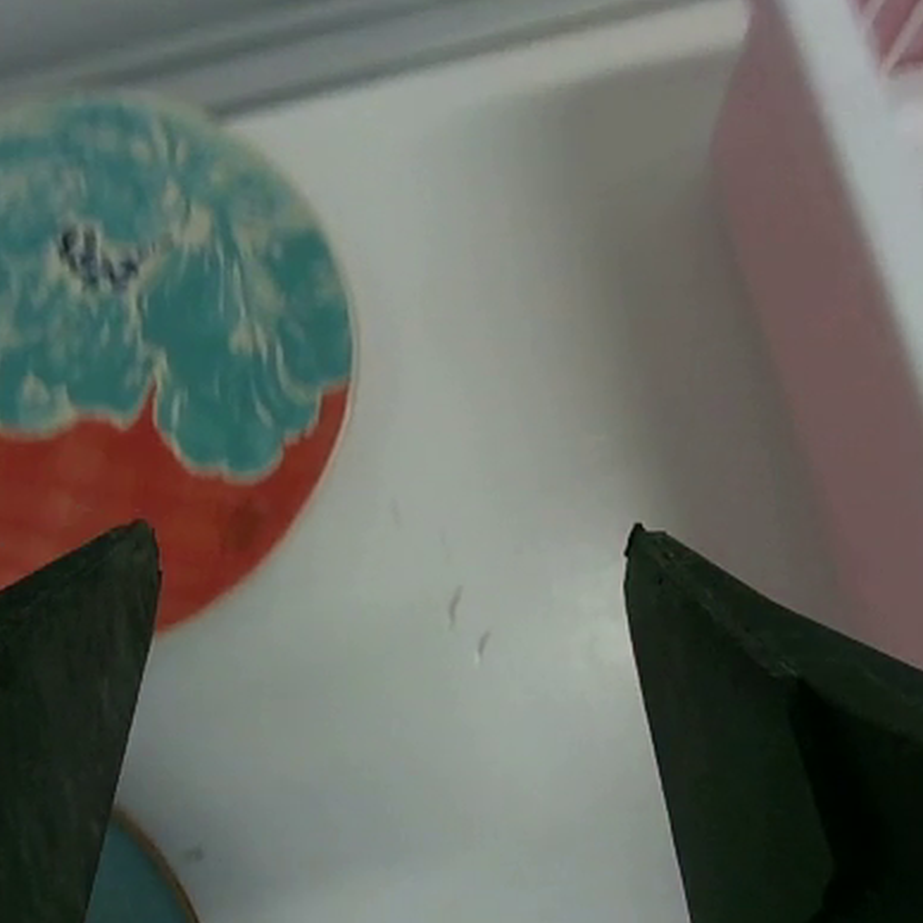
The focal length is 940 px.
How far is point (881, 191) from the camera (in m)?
0.209
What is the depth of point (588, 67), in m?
0.383
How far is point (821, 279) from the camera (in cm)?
27.2
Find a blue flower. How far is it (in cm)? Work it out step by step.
Position in the image: (129, 260)
Opposite edges: (79, 418), (147, 104)
Apparent size = √((147 - 79)² + (418 - 104)²) = 321 px
Physical size ≈ 12.3 cm
Distance from the camera = focal length × physical size / apparent size = 940 × 12.3 / 321 = 36.0 cm
